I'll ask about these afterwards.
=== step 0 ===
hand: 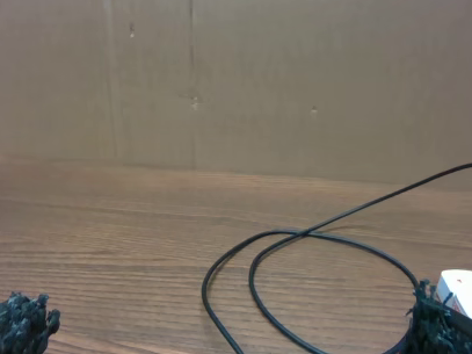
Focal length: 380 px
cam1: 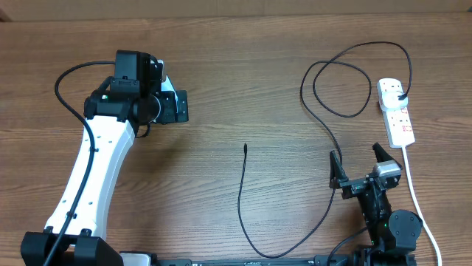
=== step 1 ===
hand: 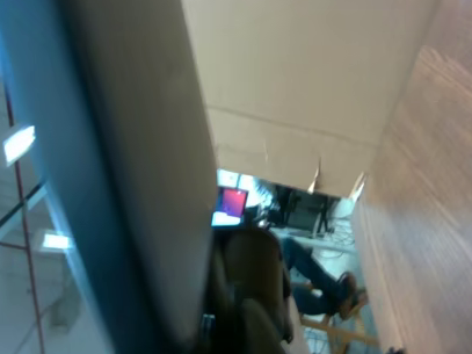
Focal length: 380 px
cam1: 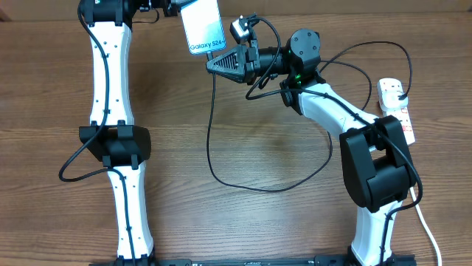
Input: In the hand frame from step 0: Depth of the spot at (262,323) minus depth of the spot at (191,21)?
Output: My estimate is -232 millimeters.
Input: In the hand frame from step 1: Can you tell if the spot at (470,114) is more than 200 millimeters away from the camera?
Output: Yes.
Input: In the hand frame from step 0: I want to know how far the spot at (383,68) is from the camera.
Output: That's 553 millimeters.
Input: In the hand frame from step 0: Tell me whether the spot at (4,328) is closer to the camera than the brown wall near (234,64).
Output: Yes.
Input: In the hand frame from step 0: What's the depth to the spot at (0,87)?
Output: The camera is 672 millimeters from the spot at (0,87).
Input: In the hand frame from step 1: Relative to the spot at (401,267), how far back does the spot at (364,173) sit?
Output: It's 252 millimeters farther away.
